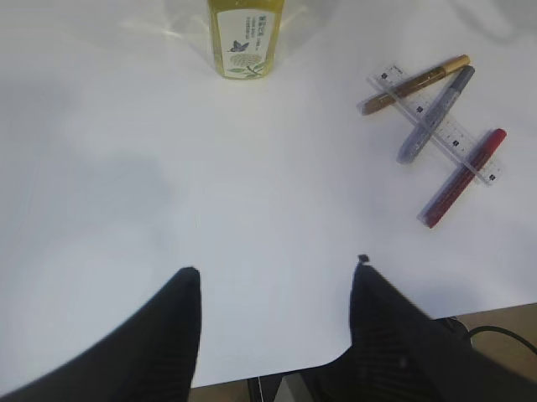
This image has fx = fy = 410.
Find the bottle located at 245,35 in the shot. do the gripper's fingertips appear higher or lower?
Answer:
The gripper's fingertips are lower in the shot.
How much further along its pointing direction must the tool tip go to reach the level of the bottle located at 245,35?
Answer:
About 26.0 cm along the axis.
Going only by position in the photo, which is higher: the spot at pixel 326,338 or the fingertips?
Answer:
The fingertips are higher in the photo.
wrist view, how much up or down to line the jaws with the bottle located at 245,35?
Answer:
Should be 6.7 cm up.
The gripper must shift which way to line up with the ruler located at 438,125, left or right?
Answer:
right
